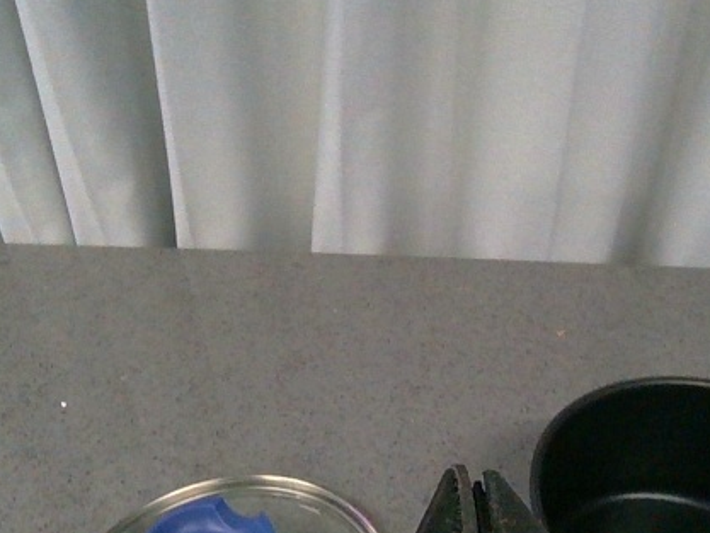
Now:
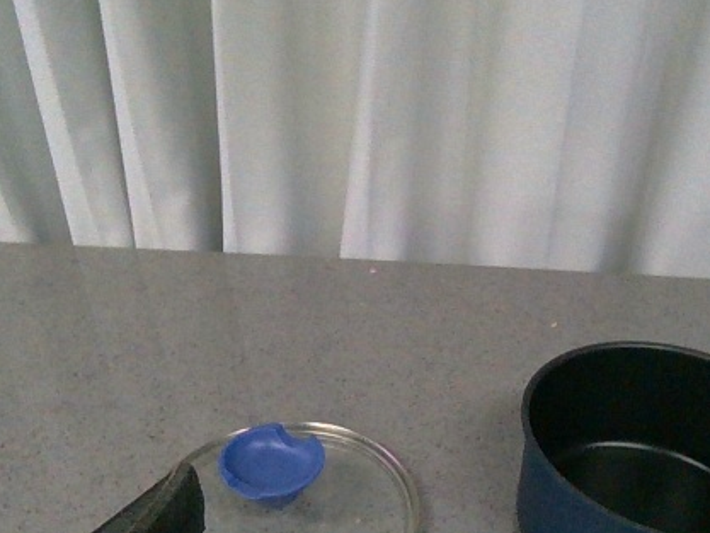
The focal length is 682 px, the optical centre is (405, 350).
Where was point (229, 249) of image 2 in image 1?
[182, 244]
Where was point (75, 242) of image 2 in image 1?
[5, 239]
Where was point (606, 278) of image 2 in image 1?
[619, 271]
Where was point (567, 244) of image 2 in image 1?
[573, 233]
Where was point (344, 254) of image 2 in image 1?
[316, 246]
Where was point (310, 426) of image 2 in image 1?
[267, 481]
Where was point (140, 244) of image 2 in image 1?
[80, 239]
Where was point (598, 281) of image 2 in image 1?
[609, 276]
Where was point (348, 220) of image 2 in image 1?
[318, 210]
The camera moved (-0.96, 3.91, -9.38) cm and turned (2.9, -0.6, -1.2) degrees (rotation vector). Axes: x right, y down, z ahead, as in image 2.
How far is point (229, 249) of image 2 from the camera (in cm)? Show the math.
In image 1: (182, 244)
Lens distortion: small
Corrected for the turn = (182, 244) rotated by (-2.9, 0.6, 1.2) degrees = (193, 275)
Parallax in x = 193 - 229 = -36 px
Pixels from centre = 193 - 405 = -212 px
Depth = (focal length × move right - pixels from centre × move ahead) / parallax = (682 × (-0.96) - (-212) × (-9.38)) / (-36) = (-654.72 - 1988.56) / (-36) = -2643.28 / (-36) = 73.4 cm
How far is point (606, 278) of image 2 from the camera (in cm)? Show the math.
In image 1: (619, 271)
Lens distortion: small
Corrected for the turn = (619, 271) rotated by (-2.9, 0.6, 1.2) degrees = (627, 310)
Parallax in y = 310 - 278 = 32 px
Pixels from centre = 310 - 350 = -40 px
Depth = (focal length × move down - pixels from centre × move ahead) / parallax = (682 × 3.91 - (-40) × (-9.38)) / 32 = (2666.62 - 375.2) / 32 = 2291.42 / 32 = 71.6 cm
